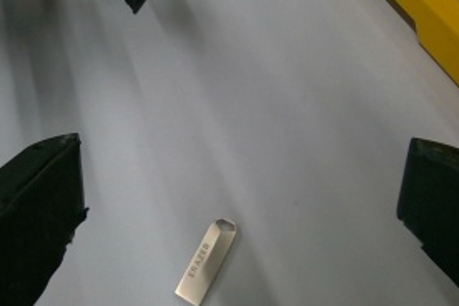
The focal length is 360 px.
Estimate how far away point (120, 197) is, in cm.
17.9
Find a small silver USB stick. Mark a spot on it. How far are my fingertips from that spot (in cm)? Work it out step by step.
Where the fingertips would meet: at (232, 143), depth ~ 11.2 cm
Small silver USB stick: at (205, 261), depth ~ 15.8 cm
Forward = object depth - fingertip depth = 15.8 - 11.2 = 4.6 cm
Right of the fingertips ~ -0.8 cm
Down from the fingertips ~ 5.4 cm
Total distance = sqrt(forward**2 + right**2 + down**2) = sqrt(4.6**2 + (-0.8)**2 + 5.4**2) = 7.1 cm
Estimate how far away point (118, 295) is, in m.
0.157
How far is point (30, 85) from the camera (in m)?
0.219
